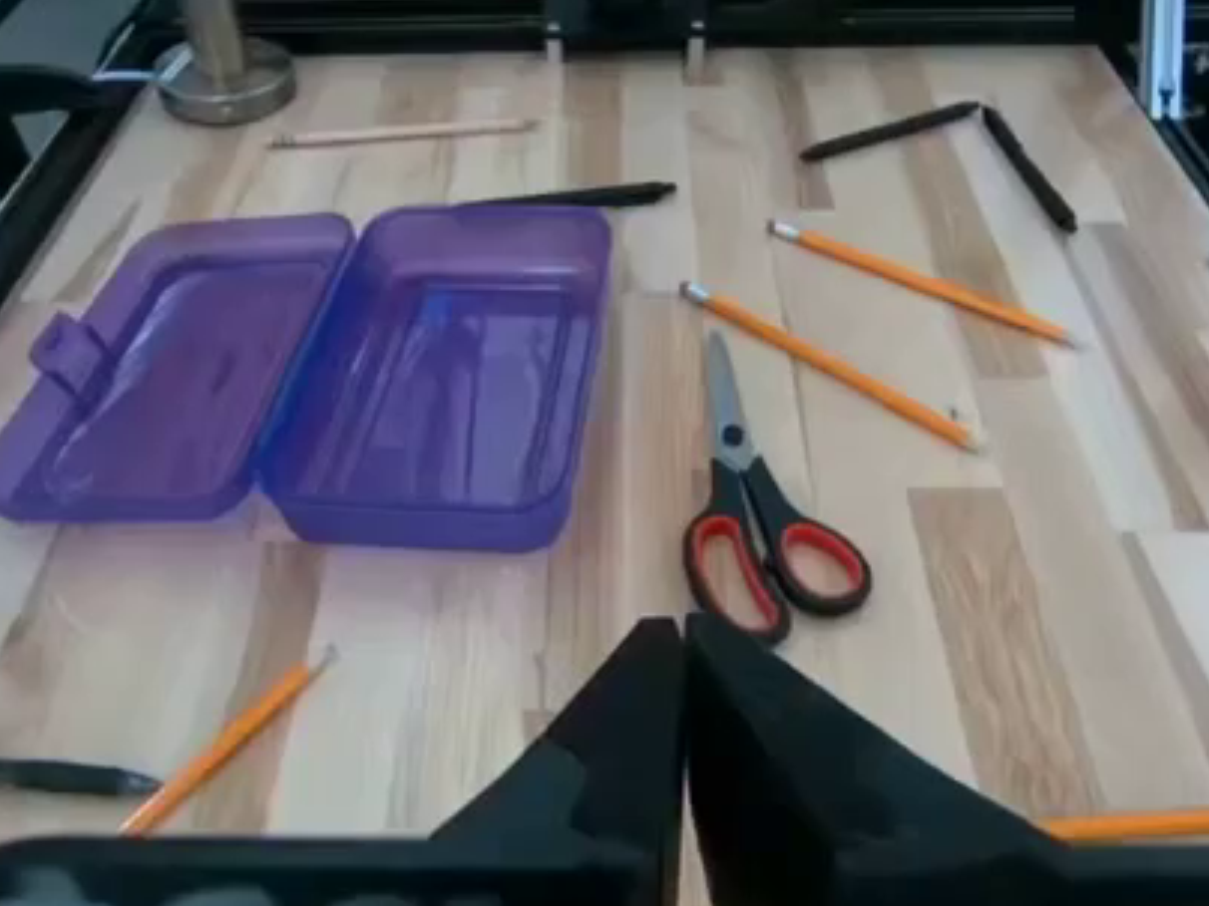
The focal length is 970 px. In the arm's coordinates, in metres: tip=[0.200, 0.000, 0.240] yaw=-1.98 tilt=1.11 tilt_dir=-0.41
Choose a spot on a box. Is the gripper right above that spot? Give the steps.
Box: at (312, 378)
Where the gripper would land: below the image
Gap right in the image: about -0.155 m
Gap up in the image: about 0.308 m
Image right, in the arm's axes = (cos(yaw), sin(yaw)) = (cos(-1.98), sin(-1.98)) = (-0.398, -0.917)
Image up, in the arm's axes = (-sin(yaw), cos(yaw)) = (0.917, -0.398)
Move = gap right * image right + gap up * image up = -0.155 * (-0.398, -0.917) + 0.308 * (0.917, -0.398) = (0.344, 0.020) m
New position = tip + move = (0.200, 0.000) + (0.344, 0.020) = (0.544, 0.020) m
Distance to move = sqrt(0.344^2 + 0.020^2) = 0.345 m
Lined up (within 0.02 m)? 0.345 >= 0.02, so no
